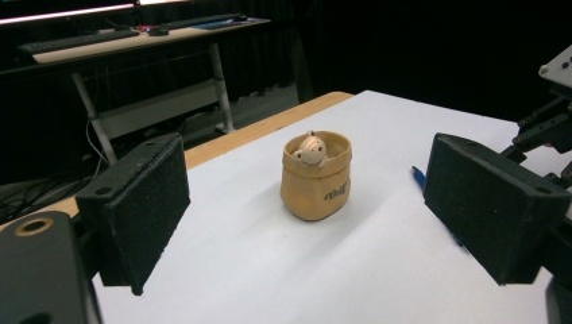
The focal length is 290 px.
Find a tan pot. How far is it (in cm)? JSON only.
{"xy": [315, 177], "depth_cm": 30.8}
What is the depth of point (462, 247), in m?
0.290
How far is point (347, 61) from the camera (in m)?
1.342
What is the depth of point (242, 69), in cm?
247.4
